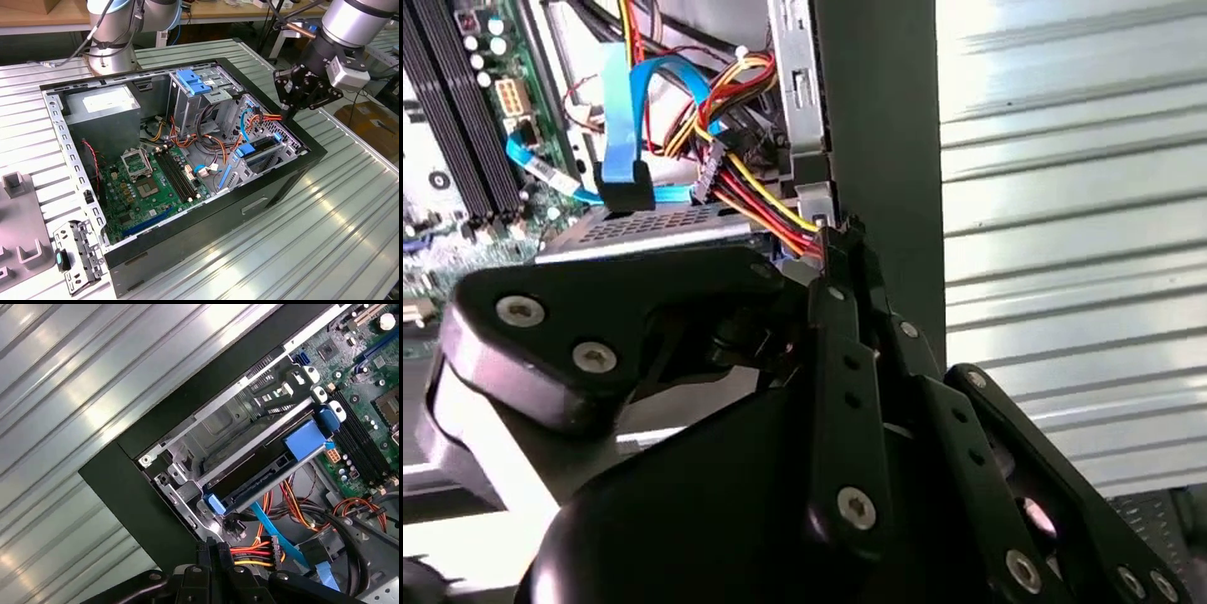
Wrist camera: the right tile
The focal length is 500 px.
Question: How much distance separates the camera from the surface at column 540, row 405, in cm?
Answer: About 7 centimetres.

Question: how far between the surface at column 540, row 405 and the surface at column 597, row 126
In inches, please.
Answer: Around 11 inches.

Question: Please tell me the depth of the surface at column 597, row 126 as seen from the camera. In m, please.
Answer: Estimated at 0.30 metres.

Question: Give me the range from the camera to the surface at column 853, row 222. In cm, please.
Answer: Around 17 centimetres.

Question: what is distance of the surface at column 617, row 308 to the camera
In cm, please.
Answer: I'd say 8 centimetres.

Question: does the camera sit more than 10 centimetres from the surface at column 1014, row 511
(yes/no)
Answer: No

